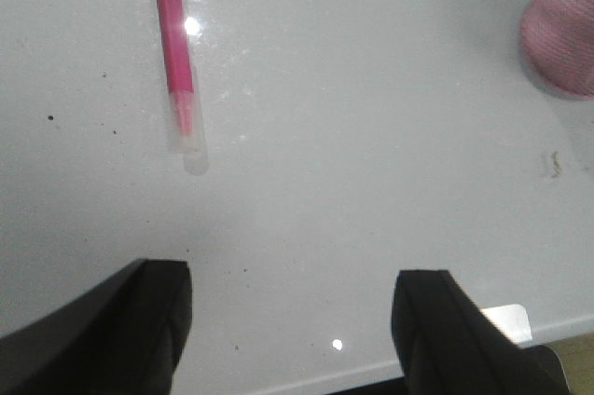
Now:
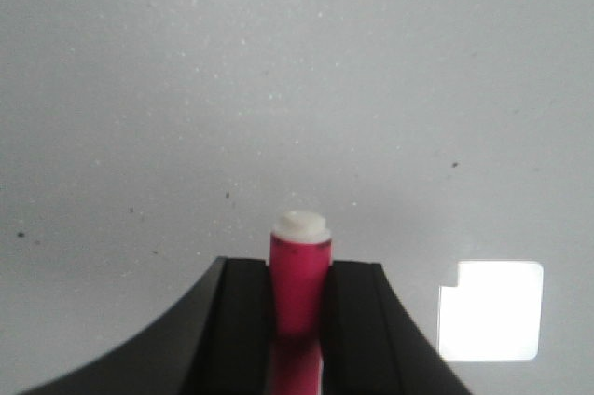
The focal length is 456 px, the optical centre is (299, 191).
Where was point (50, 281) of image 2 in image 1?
[60, 12]
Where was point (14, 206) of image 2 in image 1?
out of view
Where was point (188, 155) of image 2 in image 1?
out of view
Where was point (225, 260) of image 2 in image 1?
on the gripper
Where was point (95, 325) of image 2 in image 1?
[82, 30]
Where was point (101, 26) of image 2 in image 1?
out of view
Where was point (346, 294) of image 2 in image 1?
on the gripper
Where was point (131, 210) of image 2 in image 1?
out of view
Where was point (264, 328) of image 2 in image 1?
on the gripper
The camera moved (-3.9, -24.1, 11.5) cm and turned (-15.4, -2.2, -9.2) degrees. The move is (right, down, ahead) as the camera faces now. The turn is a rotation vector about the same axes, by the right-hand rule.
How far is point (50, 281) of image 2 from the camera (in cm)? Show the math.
Same point in image 1: (60, 12)
Lens distortion: small
With the camera's turn undone = (60, 12) rotated by (15.4, 2.2, 9.2) degrees = (90, -188)
Shift in y = -188 - 281 = -469 px
Pixels from centre = -188 - 191 = -379 px
Depth = (focal length × move down - pixels from centre × move ahead) / shift = (456 × (-24.1) - (-379) × 11.5) / (-469) = (-10989.6 - (-4358.5)) / (-469) = -6631.1 / (-469) = 14.1 cm
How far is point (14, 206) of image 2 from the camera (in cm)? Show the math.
Same point in image 1: out of view, so can't triangulate
Depth ≈ 14.0 cm
